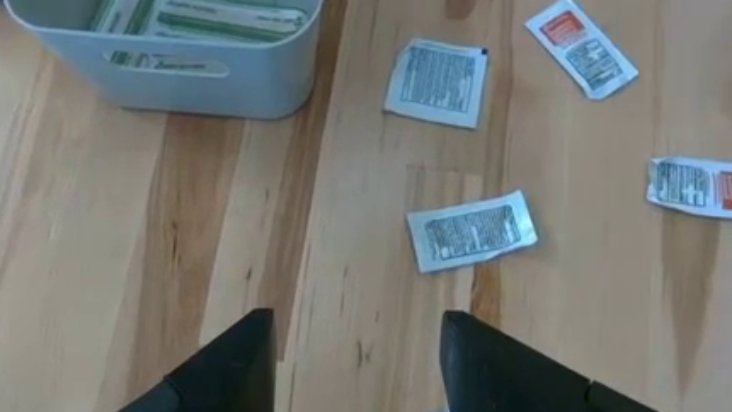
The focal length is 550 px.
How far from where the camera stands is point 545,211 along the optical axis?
297 millimetres

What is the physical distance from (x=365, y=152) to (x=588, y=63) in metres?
0.14

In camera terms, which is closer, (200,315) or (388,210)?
(200,315)

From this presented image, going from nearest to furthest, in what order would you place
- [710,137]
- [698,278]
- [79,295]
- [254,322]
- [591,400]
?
[591,400] < [254,322] < [79,295] < [698,278] < [710,137]

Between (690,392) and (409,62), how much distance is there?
0.22m

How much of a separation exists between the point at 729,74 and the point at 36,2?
0.36m

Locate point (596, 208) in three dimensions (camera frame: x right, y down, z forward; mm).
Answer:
(119, 2, 299)

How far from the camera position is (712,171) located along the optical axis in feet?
1.01

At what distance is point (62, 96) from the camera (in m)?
0.30

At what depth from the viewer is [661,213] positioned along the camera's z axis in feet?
0.98

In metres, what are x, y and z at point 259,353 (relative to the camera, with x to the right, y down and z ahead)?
(-0.016, 0.023, 0.082)

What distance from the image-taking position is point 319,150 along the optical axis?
30.1cm

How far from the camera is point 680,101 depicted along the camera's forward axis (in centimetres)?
32.1

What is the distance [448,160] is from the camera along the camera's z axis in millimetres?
303

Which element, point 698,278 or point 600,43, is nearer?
point 698,278

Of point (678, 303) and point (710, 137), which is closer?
point (678, 303)

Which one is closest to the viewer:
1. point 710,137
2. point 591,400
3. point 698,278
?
point 591,400

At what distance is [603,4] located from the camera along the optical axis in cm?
33.8

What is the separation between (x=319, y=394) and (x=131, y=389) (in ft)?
0.30

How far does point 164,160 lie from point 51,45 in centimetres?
8.2

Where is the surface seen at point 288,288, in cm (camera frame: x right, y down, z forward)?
(-4.0, 4.2, 27.8)

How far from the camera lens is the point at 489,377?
0.276 feet

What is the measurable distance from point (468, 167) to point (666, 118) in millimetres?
112
